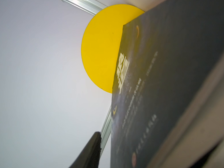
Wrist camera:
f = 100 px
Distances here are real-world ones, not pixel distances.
Please estimate how far the spot at x=31, y=149 lies from the spot at x=104, y=132.
29.0 cm
Please estimate how far the spot at x=94, y=161 lies from the spot at x=86, y=106.
32.0 cm
Please estimate how far the spot at x=63, y=93 lies from the spot at x=32, y=125.
16.6 cm
how about the spot at x=65, y=45, is it farther than 62 cm from the camera
Reply YES or NO.
NO
How far away does the spot at x=63, y=93 sit from the point where this was shot?
36.2 cm
From where this photo was taken, how far away is the spot at x=86, y=106?
38.8 cm
closest to cam between the spot at x=31, y=149 and the spot at x=94, y=161?
The spot at x=94, y=161
Can you tell if the spot at x=104, y=132 is more than 20 cm away from the camera? Reply YES or NO.
YES
